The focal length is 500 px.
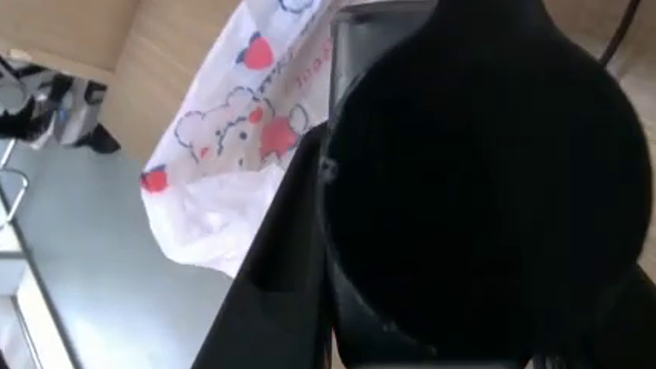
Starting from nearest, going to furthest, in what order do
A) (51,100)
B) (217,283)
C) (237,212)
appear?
(237,212) → (217,283) → (51,100)

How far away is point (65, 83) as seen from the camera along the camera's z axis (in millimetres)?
2040

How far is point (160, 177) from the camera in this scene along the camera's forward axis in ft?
1.360

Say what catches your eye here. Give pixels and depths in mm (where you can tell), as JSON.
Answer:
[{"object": "bag", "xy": [266, 89], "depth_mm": 424}, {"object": "can", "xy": [487, 182]}]

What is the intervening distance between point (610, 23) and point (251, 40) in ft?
0.856

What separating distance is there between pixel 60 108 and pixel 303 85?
1.953 meters

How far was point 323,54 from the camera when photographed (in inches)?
16.55

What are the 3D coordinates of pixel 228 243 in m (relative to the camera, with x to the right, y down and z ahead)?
(-0.062, 0.037, 0.328)

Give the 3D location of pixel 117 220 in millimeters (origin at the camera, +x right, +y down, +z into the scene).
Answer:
(-876, 149, 2203)

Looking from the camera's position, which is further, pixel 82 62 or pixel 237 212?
pixel 82 62

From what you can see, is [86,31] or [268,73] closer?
[268,73]

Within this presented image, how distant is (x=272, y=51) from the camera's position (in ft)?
1.329

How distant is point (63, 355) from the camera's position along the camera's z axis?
2.279 m

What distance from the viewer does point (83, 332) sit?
2234 millimetres

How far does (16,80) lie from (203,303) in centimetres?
114.3

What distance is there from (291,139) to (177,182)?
0.324 ft

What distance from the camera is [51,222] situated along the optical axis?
105.03 inches

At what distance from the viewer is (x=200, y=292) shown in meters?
1.735
